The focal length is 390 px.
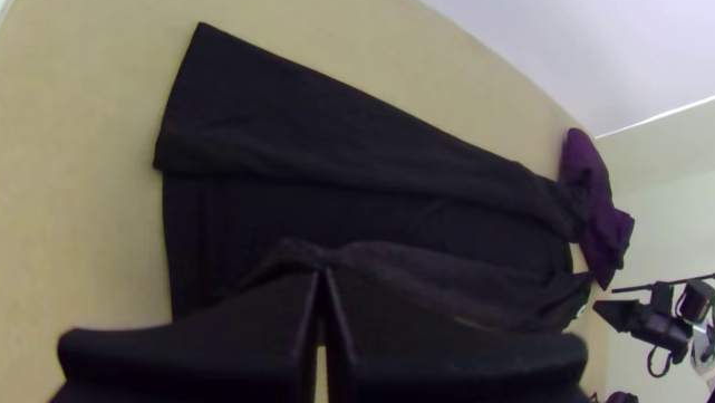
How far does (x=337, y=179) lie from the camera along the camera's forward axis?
1.121 feet

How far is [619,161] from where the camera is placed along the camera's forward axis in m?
1.385

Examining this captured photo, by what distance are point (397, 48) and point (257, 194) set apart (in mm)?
270

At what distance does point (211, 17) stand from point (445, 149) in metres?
0.297

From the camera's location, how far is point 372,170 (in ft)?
1.207

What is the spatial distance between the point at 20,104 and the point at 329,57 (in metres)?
0.295

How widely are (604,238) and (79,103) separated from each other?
87.8 cm

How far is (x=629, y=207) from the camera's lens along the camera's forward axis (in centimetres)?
182.5

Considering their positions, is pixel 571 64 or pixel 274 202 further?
pixel 571 64

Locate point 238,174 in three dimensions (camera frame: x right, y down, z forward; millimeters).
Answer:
(-92, -20, 288)

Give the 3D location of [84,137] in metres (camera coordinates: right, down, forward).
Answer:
(-0.195, -0.043, 0.222)

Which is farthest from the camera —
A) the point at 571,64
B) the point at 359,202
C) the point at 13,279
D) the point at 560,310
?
the point at 571,64

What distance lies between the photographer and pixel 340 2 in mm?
403

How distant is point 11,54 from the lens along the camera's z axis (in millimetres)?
186

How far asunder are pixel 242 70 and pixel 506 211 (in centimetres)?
39.2

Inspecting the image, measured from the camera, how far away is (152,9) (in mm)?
265

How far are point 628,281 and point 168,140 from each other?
91.15 inches

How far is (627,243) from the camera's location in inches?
28.83

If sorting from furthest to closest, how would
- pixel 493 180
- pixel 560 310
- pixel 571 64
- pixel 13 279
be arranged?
pixel 571 64 > pixel 560 310 > pixel 493 180 > pixel 13 279

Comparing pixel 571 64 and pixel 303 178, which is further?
pixel 571 64

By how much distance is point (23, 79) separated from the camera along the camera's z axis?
193 mm

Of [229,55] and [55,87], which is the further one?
[229,55]

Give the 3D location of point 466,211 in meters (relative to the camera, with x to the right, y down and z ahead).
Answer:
(0.135, 0.013, 0.461)
